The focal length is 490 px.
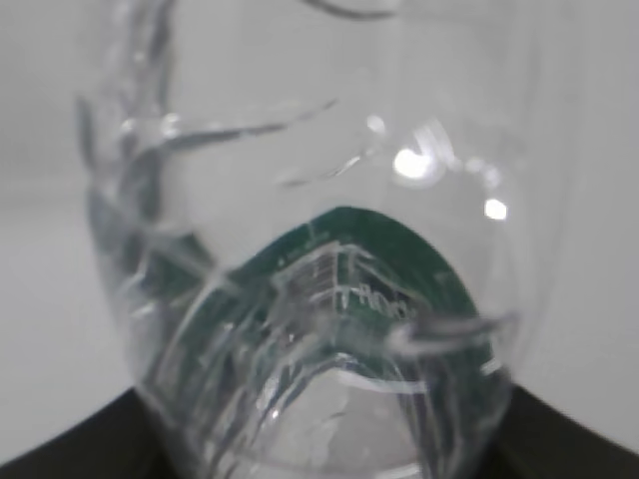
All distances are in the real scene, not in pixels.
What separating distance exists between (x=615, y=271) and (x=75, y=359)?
410mm

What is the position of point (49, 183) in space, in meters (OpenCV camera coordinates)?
(-0.151, -0.021, 0.274)

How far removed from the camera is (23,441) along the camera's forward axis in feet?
1.064

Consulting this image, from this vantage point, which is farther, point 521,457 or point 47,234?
point 47,234

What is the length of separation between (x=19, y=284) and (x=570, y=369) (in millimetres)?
397

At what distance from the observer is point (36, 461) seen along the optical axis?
0.062 meters

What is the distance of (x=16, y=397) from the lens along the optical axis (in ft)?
1.008

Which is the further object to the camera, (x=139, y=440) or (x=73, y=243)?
(x=73, y=243)

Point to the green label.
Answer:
(369, 268)

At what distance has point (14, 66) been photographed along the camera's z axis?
0.236 m

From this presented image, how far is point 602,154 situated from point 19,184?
411 millimetres

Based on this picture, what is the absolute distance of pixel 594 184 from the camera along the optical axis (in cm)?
39.8

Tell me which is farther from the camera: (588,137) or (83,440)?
(588,137)

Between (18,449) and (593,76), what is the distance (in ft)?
1.637

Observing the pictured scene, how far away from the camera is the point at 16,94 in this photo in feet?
0.794

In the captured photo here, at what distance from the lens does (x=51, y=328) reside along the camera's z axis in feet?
1.021

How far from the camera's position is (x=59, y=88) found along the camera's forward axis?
0.851 ft

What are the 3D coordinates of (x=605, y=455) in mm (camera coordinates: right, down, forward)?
(36, 30, 62)
